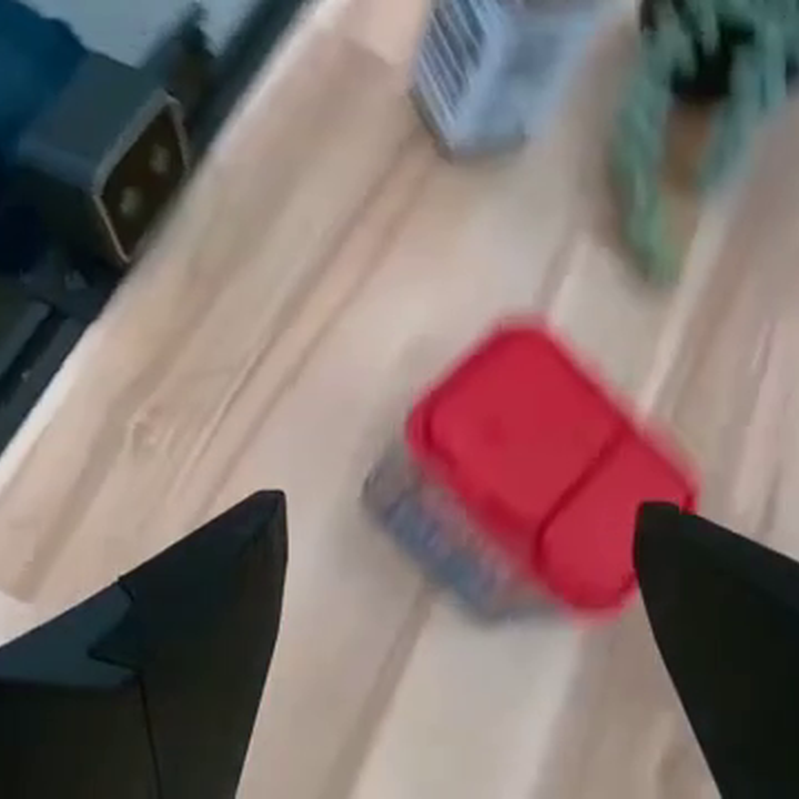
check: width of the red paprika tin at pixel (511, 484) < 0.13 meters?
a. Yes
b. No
a
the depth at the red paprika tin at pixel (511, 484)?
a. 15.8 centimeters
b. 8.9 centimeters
a
